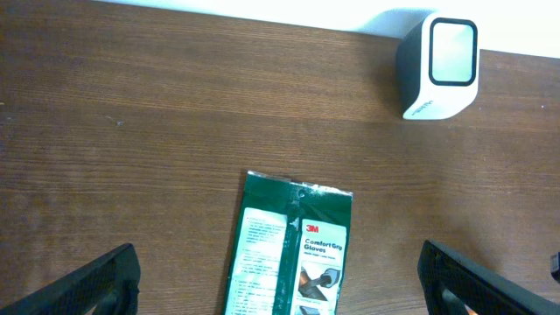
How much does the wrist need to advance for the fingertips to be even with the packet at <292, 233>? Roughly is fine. 0.20 metres.
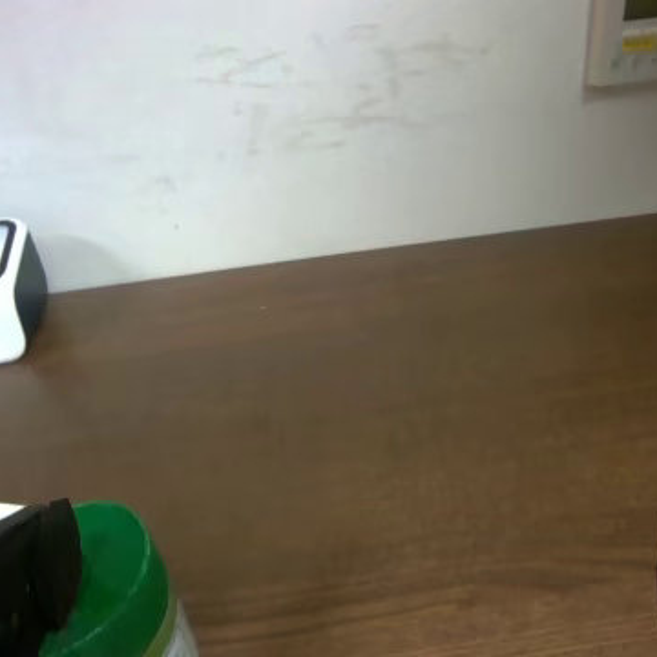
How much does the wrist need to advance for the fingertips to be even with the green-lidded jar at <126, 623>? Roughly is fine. 0.06 metres.
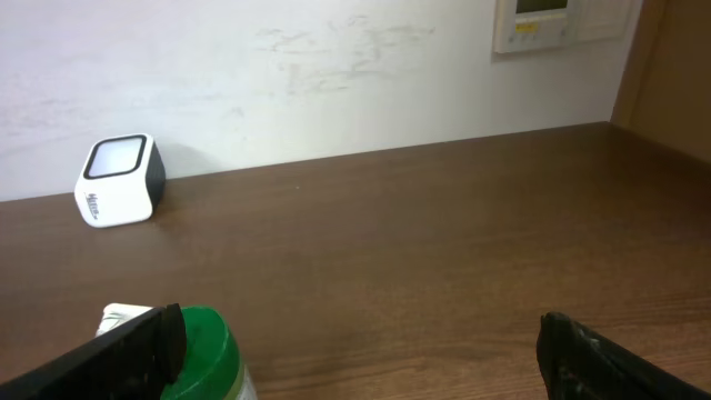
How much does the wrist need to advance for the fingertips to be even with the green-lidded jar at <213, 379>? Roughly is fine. 0.06 metres.
